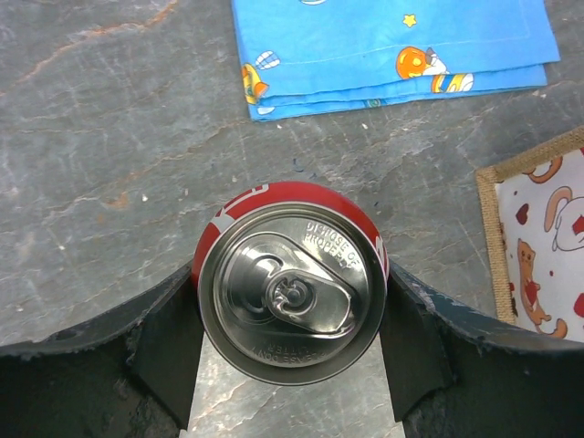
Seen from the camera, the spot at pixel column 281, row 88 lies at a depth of 284 mm.
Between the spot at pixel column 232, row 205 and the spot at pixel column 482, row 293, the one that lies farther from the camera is the spot at pixel column 482, row 293.
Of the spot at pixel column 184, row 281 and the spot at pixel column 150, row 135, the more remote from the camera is the spot at pixel column 150, row 135.
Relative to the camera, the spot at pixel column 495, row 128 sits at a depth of 310 mm.
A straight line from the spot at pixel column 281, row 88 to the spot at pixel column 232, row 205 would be 199 mm long.
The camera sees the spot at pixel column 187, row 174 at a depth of 287 mm.
